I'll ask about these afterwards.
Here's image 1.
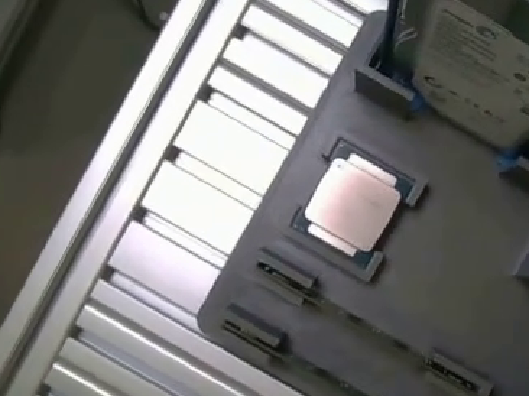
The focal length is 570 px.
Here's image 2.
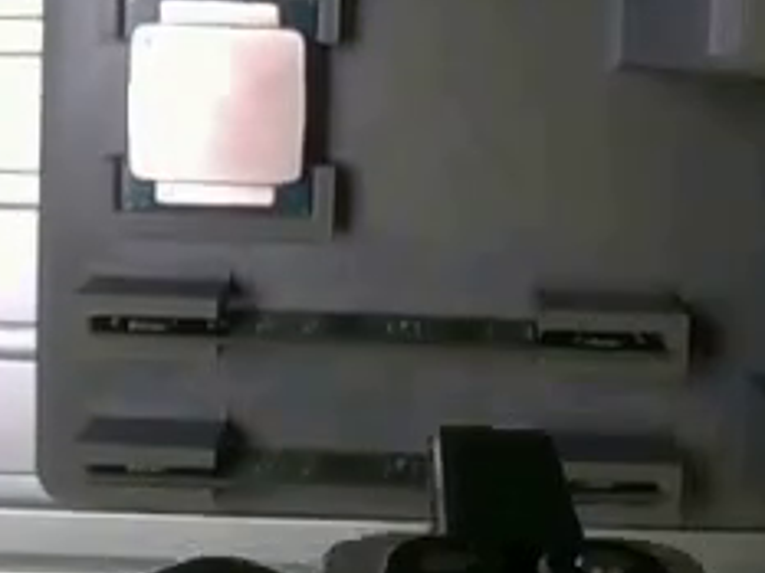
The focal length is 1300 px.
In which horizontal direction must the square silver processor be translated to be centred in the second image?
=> right
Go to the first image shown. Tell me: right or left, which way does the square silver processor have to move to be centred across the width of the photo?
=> left
